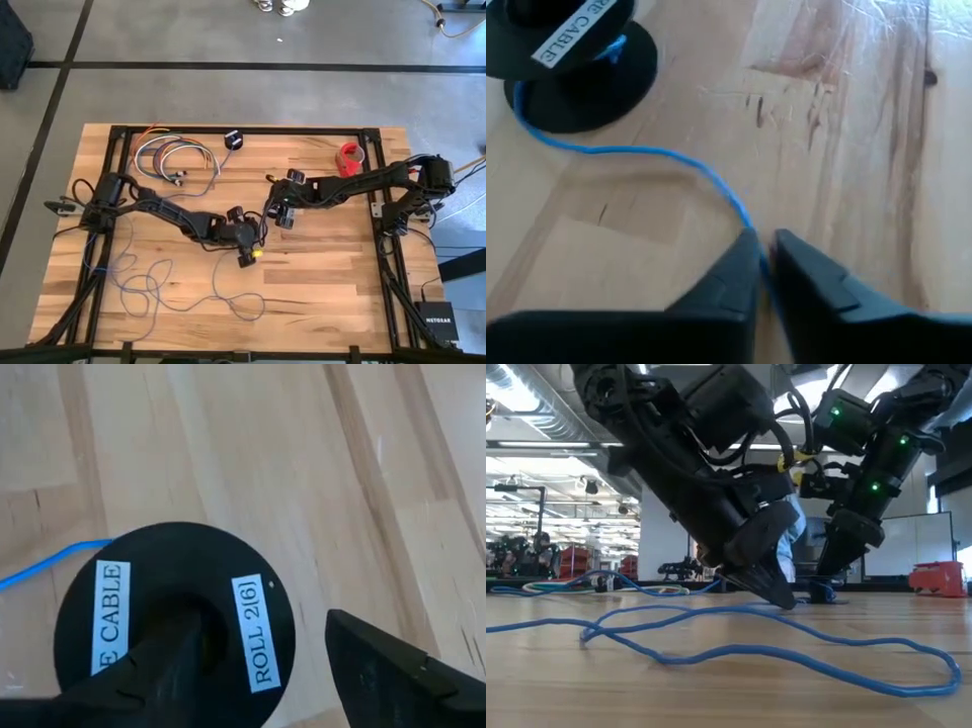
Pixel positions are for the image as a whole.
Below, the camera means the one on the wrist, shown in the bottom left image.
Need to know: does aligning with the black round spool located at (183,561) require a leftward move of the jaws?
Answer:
Yes
